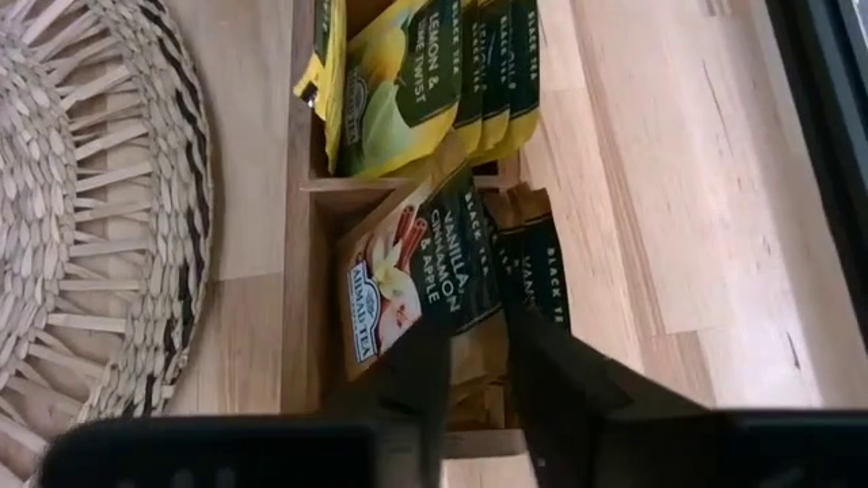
* **the upright tea @ 422,265 separation from fingertips:** 1.1 inches.
